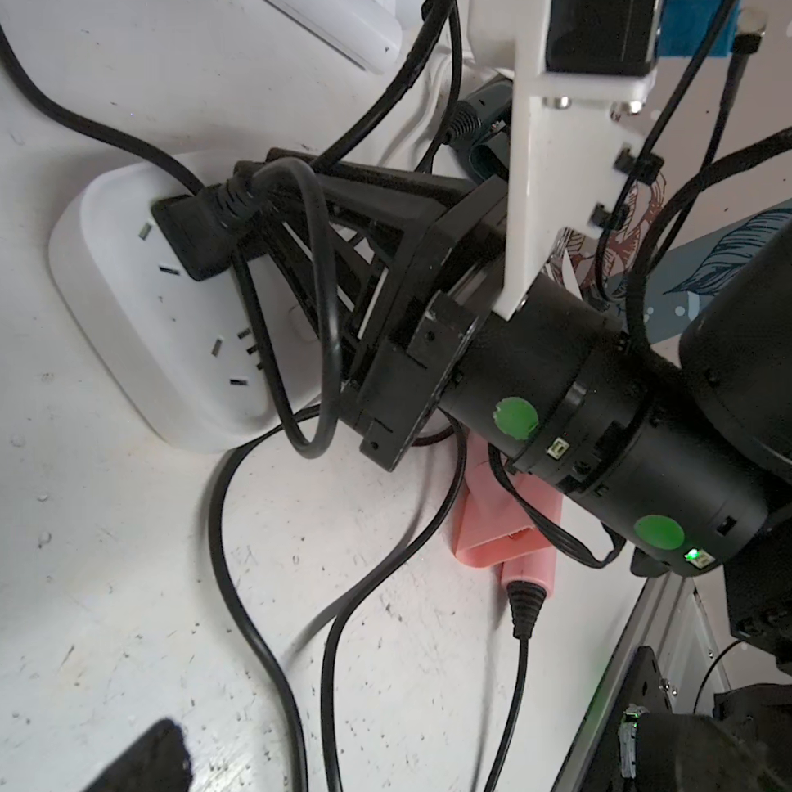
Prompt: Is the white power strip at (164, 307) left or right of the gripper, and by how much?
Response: Left by 3.5 inches

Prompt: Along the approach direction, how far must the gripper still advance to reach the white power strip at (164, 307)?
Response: Roughly 4.7 inches

